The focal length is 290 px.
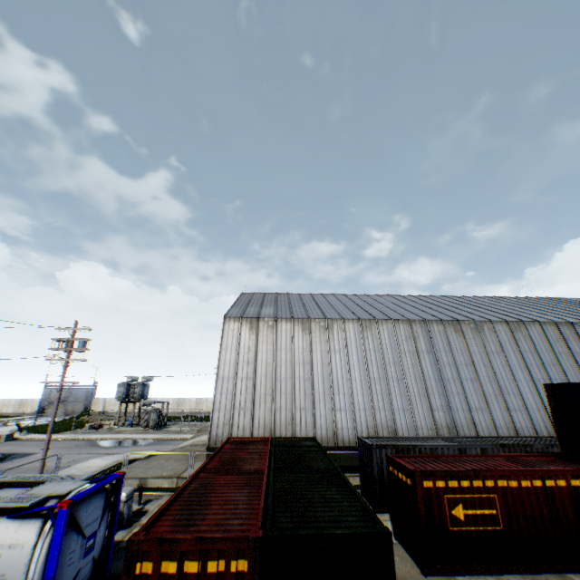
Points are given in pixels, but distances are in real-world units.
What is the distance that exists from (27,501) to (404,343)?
23170mm

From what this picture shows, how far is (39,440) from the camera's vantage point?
112ft

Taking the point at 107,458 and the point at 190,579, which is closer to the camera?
the point at 190,579

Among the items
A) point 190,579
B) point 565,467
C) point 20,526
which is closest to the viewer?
point 190,579

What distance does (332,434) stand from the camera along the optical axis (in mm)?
20141

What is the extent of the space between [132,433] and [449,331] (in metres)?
40.1

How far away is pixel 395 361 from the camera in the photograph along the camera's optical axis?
75.8ft

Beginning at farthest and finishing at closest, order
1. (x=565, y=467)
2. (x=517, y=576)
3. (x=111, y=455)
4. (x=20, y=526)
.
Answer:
(x=111, y=455), (x=565, y=467), (x=517, y=576), (x=20, y=526)

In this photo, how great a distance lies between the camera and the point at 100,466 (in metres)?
22.4

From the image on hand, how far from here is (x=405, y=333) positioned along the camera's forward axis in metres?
24.4

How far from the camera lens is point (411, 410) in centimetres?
2111

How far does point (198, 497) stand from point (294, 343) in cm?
1579

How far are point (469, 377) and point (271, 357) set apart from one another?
15.6 meters

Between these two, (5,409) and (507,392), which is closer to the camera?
(507,392)

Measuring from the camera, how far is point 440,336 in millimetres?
24406

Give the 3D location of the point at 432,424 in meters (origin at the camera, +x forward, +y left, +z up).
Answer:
(20.77, -10.22, -9.64)

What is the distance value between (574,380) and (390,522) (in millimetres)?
20696

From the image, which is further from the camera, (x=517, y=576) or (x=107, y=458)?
(x=107, y=458)

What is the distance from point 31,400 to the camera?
6241cm

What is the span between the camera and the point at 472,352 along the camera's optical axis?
2377 centimetres

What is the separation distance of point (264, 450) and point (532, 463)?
1131cm

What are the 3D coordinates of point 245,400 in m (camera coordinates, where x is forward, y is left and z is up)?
(21.08, 3.26, -8.00)

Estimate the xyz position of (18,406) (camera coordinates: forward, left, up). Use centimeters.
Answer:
(6191, 5794, -2486)
